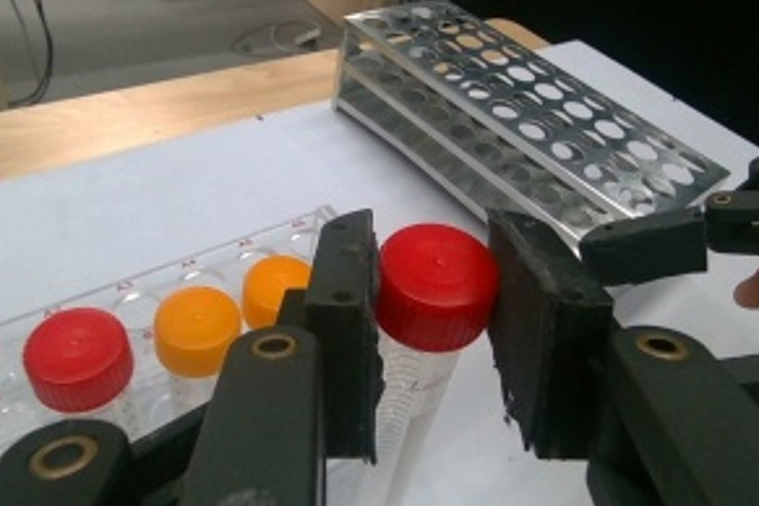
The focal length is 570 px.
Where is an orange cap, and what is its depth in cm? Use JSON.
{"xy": [199, 322], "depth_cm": 13.7}
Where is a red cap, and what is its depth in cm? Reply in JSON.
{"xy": [439, 277], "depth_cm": 9.9}
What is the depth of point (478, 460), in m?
0.256
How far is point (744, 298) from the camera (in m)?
0.198
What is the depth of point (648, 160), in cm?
32.1
